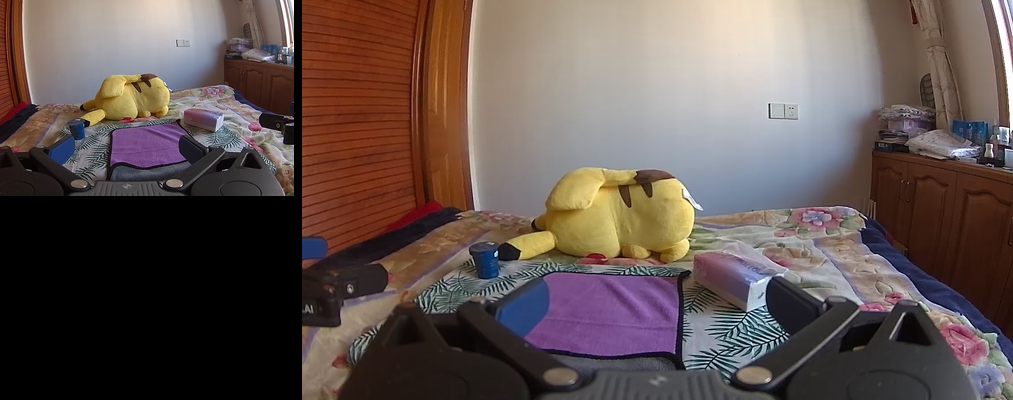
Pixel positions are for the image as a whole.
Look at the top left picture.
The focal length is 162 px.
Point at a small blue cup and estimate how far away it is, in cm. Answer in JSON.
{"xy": [77, 131], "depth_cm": 55.3}
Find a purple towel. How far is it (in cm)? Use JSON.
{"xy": [146, 144], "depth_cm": 50.1}
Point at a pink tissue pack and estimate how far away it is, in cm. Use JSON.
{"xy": [203, 119], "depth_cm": 55.4}
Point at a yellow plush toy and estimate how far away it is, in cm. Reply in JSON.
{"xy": [133, 98], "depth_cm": 77.3}
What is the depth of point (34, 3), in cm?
145.4
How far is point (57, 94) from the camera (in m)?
1.770
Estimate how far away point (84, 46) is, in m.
1.643
